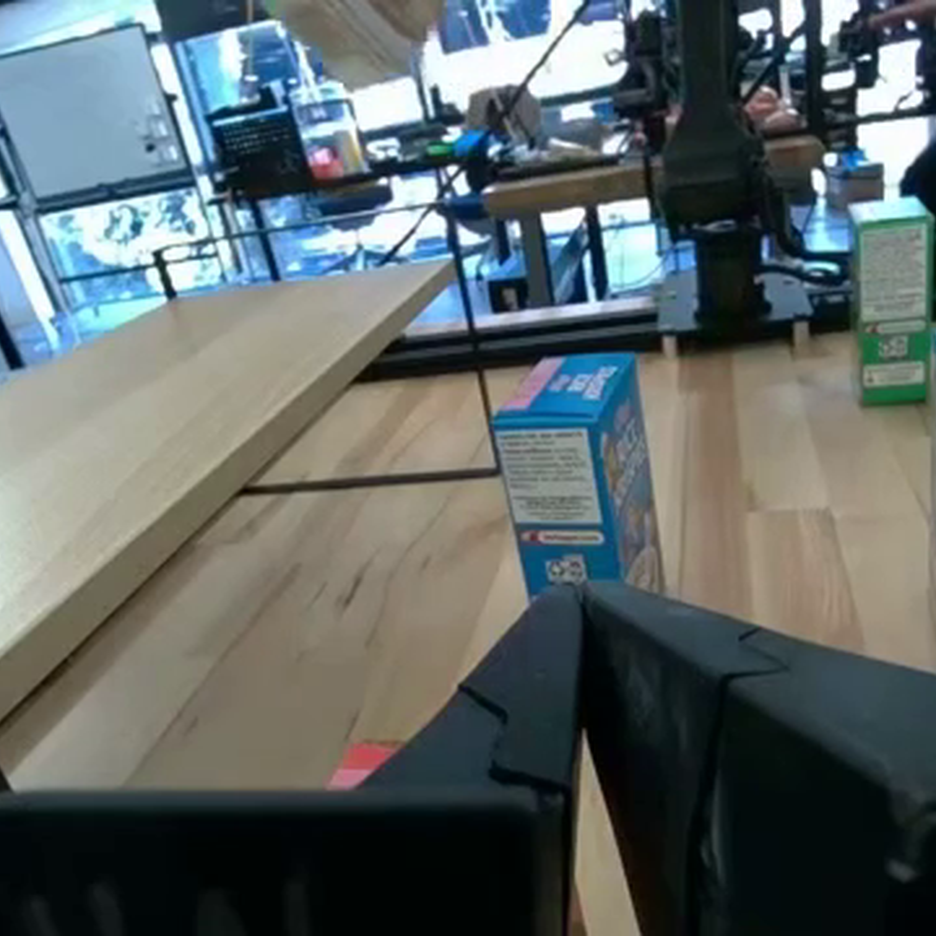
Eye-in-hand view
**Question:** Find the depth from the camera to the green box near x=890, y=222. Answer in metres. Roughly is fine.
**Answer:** 0.50 m.

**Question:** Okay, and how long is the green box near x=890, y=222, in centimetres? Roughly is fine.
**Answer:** 13 cm.

